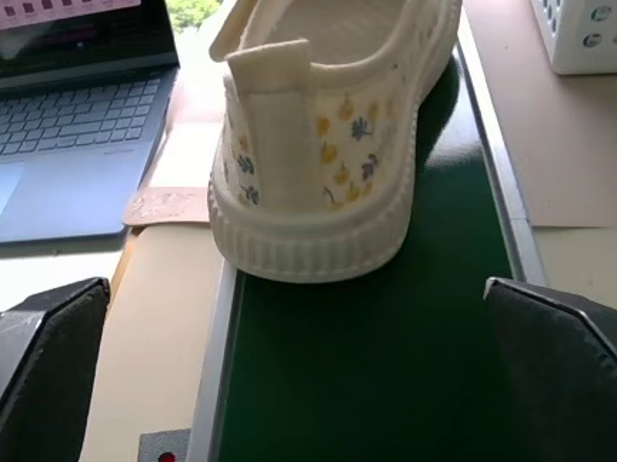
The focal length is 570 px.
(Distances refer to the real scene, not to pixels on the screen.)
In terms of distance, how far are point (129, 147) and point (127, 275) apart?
0.645 feet

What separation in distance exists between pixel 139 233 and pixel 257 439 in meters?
0.19

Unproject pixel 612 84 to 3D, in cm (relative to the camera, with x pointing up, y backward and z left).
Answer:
(8.0, -33.1, -16.6)

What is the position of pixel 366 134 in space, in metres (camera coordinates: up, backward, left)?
(0.026, -0.159, -0.015)

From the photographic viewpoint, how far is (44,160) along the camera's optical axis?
46.4 cm

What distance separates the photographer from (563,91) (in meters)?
0.33

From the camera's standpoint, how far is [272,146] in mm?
160

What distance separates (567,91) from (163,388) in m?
0.27

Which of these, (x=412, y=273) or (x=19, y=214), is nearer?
(x=412, y=273)

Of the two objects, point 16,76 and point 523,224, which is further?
point 16,76

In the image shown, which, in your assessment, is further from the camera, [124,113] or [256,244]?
[124,113]

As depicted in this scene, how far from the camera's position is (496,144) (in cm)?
21.0

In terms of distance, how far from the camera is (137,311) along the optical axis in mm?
265

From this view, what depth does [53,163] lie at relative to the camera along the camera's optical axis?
1.501 feet

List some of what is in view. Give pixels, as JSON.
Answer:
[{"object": "green belt", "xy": [367, 412]}]

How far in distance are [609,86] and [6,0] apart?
0.50 metres

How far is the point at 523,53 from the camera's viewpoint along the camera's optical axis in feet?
1.20

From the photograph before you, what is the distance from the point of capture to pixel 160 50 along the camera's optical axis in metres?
0.52
